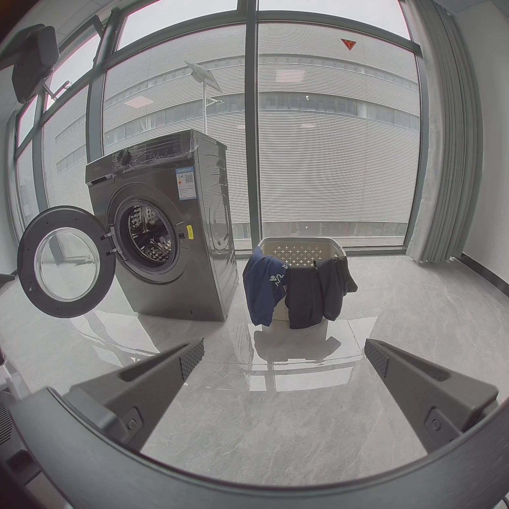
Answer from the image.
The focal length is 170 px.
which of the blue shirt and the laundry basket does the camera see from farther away Farther: the laundry basket
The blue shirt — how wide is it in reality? 18.4 centimeters, roughly.
